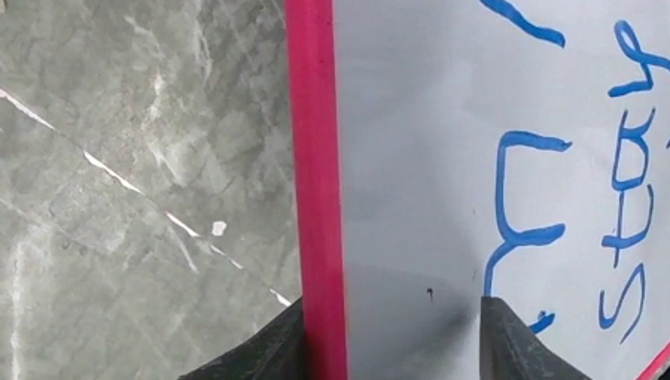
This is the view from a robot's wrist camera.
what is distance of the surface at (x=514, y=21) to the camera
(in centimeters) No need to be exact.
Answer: 14 cm.
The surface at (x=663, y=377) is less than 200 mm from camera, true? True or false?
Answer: False
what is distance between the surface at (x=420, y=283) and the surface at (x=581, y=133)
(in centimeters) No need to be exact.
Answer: Estimated: 7 cm.
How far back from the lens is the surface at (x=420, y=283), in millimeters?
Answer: 138 mm or so.
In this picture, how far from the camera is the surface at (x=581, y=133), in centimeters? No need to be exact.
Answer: The depth is 18 cm.
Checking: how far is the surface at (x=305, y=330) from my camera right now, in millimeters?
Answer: The camera is 118 mm from the surface at (x=305, y=330).
